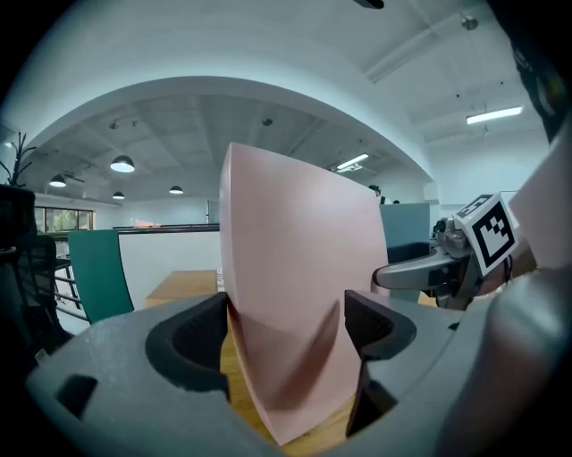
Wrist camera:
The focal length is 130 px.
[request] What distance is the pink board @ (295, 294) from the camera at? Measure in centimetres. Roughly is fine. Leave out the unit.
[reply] 10
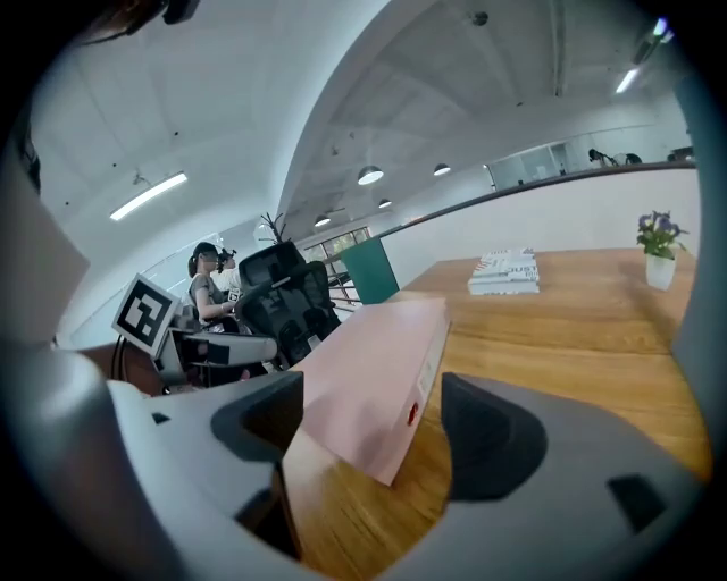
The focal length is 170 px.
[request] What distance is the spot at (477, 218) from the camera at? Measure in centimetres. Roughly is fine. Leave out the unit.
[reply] 57
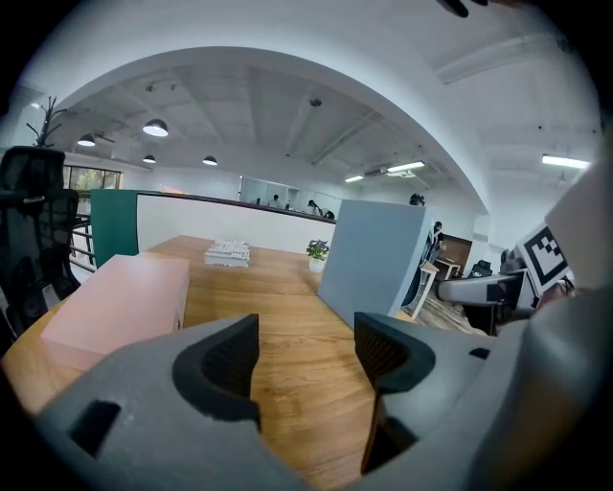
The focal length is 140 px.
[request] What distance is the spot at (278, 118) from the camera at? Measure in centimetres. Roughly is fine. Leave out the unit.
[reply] 324
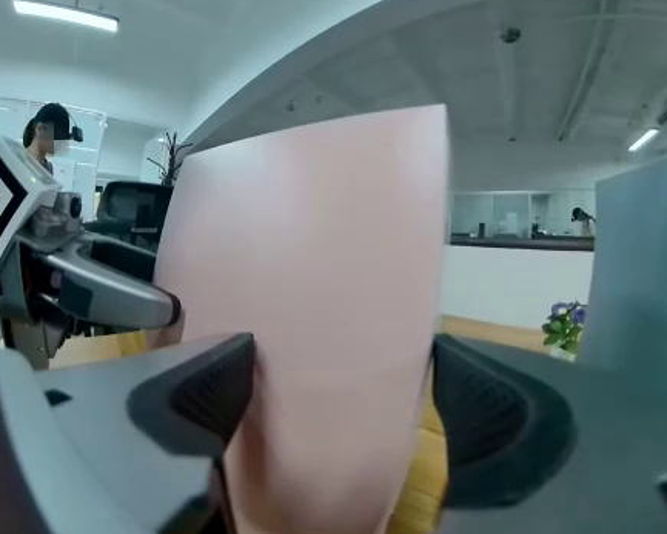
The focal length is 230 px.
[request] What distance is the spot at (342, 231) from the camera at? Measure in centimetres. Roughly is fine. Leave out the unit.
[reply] 9
